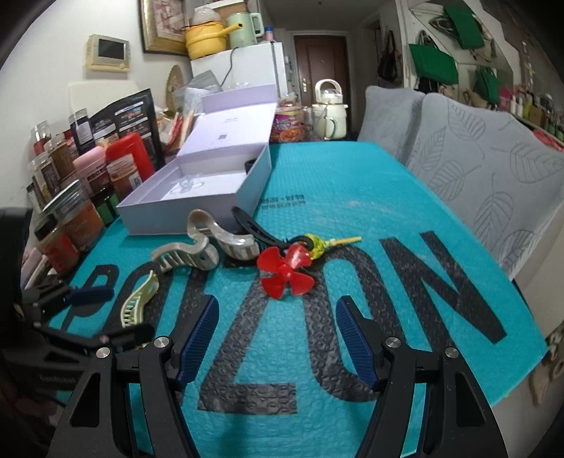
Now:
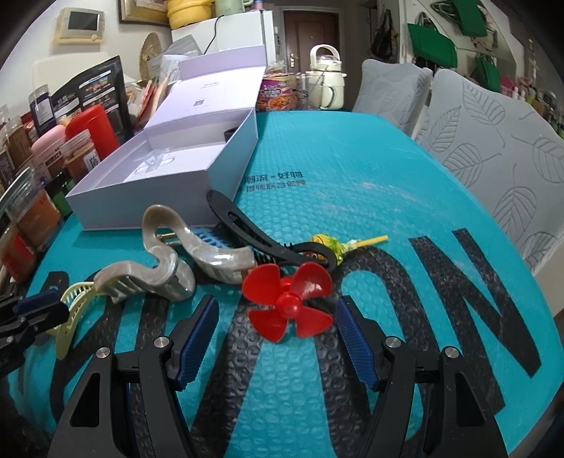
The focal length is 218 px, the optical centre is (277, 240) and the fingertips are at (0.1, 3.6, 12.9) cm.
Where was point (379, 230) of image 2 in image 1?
[355, 234]
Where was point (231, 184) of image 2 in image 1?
[250, 204]
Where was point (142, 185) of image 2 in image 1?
[178, 203]
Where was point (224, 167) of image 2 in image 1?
[246, 192]
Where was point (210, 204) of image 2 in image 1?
[234, 215]
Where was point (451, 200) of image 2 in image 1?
[424, 210]
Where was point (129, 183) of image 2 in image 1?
[167, 201]
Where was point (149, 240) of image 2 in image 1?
[192, 230]
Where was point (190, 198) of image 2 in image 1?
[219, 212]
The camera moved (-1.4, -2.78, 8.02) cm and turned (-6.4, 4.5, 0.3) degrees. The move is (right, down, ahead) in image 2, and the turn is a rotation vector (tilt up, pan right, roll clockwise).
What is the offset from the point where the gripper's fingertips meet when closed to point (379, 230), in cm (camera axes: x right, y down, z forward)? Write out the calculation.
Match in image 1: (355, 234)
Lens distortion: too large to triangulate
Estimated depth ≈ 17.7 cm
Right of the camera ≈ 9.0 cm
Down from the camera ≈ -0.8 cm
Offset = (right, down, depth) - fingertips = (9.0, -0.8, 17.7) - (0.1, 3.6, 12.9) = (8.9, -4.4, 4.8) cm
Is that point where the fingertips would close? no
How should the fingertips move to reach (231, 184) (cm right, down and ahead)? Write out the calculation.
Match in image 1: (250, 204)
Lens distortion: small
Corrected for the turn = (250, 204) rotated by (6.4, -4.5, -0.3) degrees = (231, 178)
Shift in y = 178 - 184 = -6 px, too small to triangulate
Estimated depth ≈ 20.9 cm
Right of the camera ≈ -4.6 cm
Down from the camera ≈ -5.6 cm
Offset = (right, down, depth) - fingertips = (-4.6, -5.6, 20.9) - (0.1, 3.6, 12.9) = (-4.7, -9.2, 8.0) cm
Is that point where the fingertips would close? no
